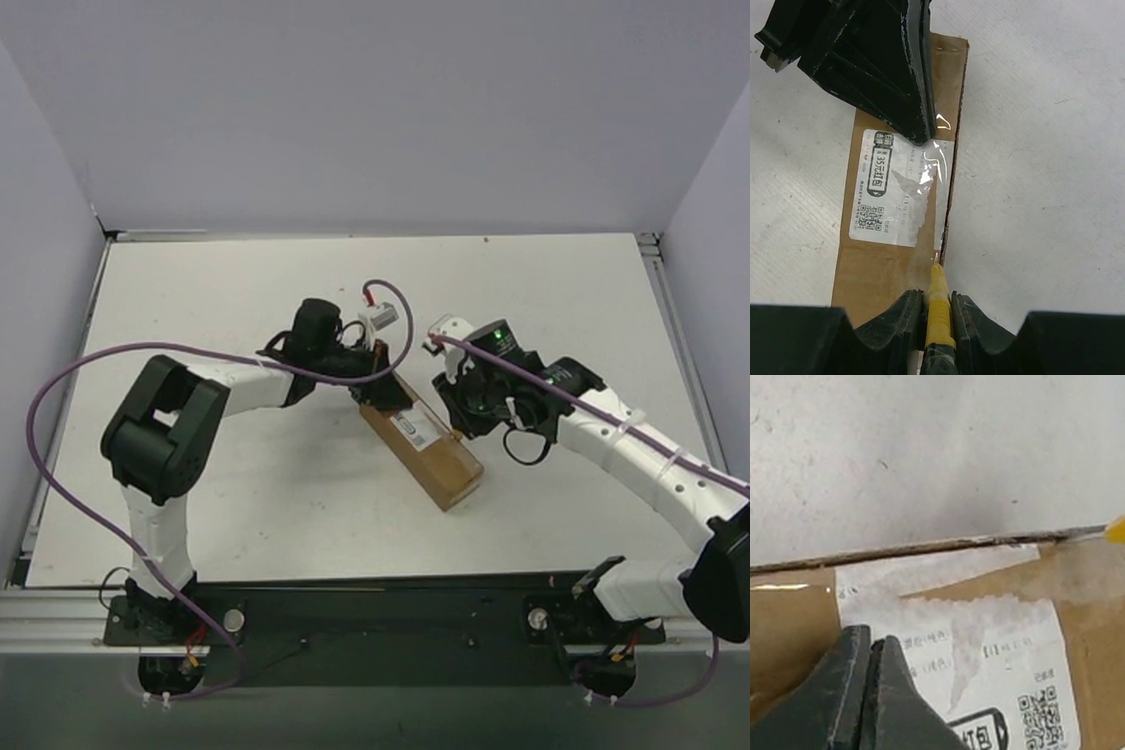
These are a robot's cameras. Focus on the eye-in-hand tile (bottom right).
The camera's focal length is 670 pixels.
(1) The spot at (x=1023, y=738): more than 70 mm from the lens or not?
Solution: Yes.
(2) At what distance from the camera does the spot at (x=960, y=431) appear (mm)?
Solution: About 298 mm.
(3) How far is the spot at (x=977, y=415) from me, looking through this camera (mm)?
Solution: About 309 mm.
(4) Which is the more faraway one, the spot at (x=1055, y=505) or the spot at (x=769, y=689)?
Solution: The spot at (x=1055, y=505).
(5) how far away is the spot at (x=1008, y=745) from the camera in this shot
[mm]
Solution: About 176 mm.
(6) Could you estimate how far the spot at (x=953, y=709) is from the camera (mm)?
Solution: About 166 mm.
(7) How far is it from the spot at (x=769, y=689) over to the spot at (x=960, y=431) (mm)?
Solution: About 189 mm.
